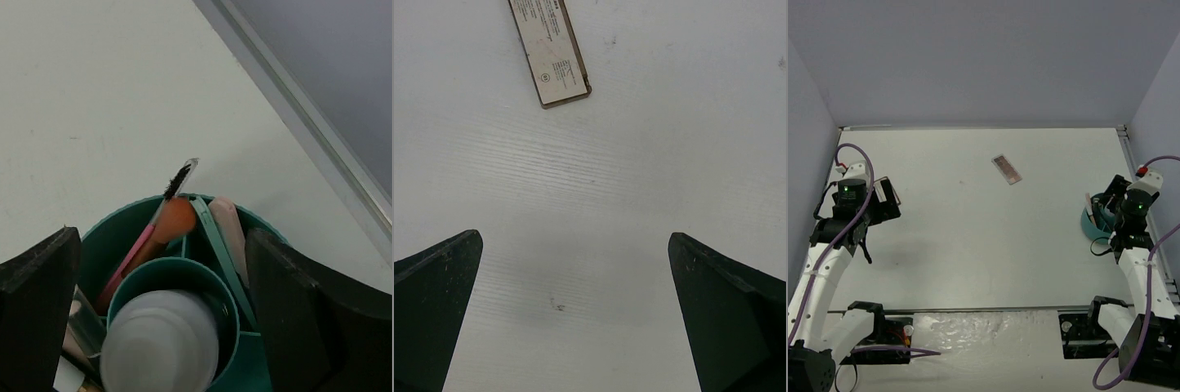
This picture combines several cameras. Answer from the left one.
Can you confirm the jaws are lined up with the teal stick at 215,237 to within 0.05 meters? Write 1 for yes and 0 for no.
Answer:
0
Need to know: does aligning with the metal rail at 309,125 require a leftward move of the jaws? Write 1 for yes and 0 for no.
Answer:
0
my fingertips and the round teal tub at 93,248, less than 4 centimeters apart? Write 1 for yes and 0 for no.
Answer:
0
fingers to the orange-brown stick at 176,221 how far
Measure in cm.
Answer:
Approximately 6.5 centimeters.
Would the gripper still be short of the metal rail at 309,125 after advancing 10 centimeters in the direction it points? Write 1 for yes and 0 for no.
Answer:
1
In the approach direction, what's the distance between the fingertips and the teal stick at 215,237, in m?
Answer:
0.037 meters or so.
